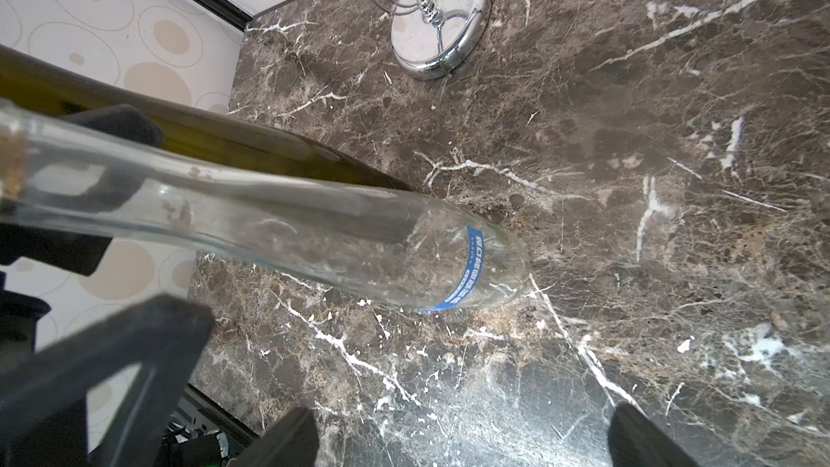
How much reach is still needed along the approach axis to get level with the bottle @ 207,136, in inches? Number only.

6.8

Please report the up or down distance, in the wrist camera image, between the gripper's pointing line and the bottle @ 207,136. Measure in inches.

up 1.6

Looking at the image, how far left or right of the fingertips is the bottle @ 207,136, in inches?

left 7.1

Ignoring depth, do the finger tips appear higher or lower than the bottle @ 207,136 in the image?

lower

